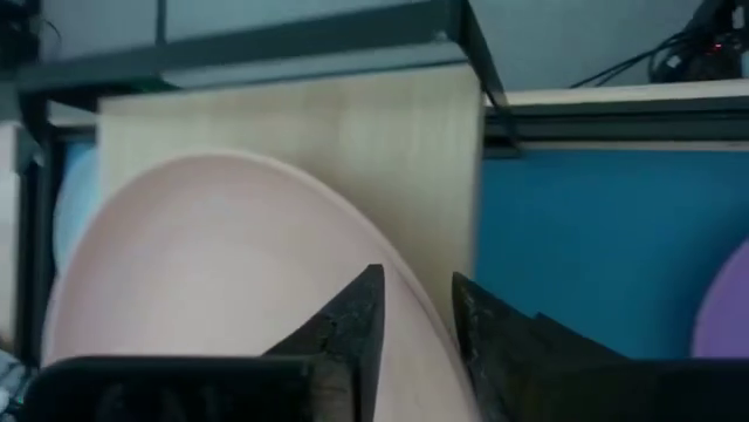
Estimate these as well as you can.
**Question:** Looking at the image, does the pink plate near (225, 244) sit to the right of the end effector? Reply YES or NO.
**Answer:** NO.

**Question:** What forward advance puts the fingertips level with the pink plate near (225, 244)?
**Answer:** 0.049 m.

